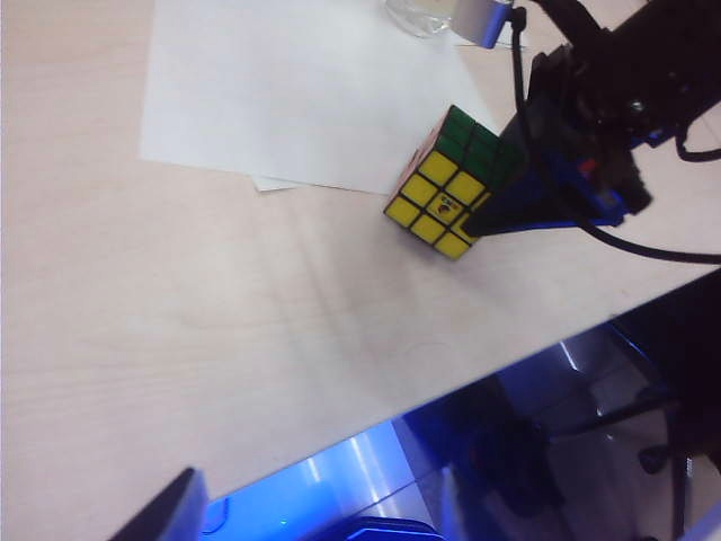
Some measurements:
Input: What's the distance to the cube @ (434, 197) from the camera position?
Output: 31 cm
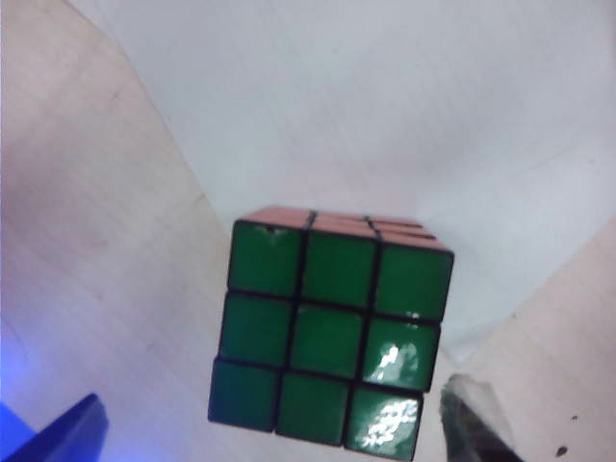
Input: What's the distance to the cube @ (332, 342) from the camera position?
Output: 12 cm
